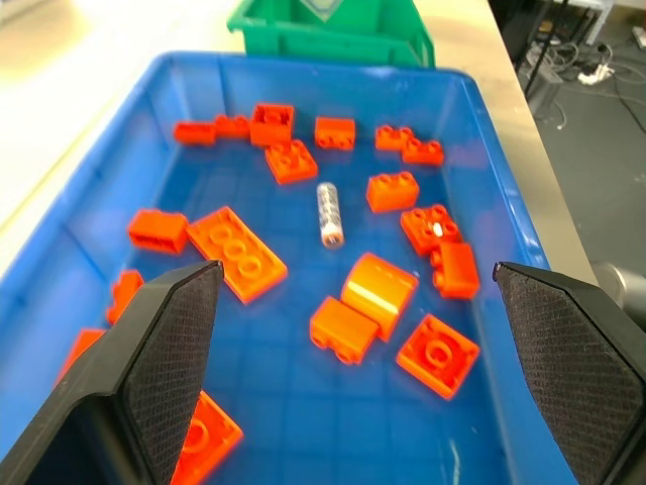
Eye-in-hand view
the depth at the spot at pixel [228, 281]?
A) 354 mm B) 222 mm
Answer: B
How far from the camera would you say the spot at pixel [128, 123] is?
A) 491 mm B) 244 mm C) 121 mm D) 987 mm
Answer: B
Depth comparison between the spot at pixel [252, 25] and the spot at pixel [274, 423]: which is farther?
A) the spot at pixel [252, 25] B) the spot at pixel [274, 423]
Answer: A
Tell me how far into the scene the spot at pixel [571, 410] sits, measured from the camera.
A) 108 mm B) 71 mm C) 47 mm
Answer: B
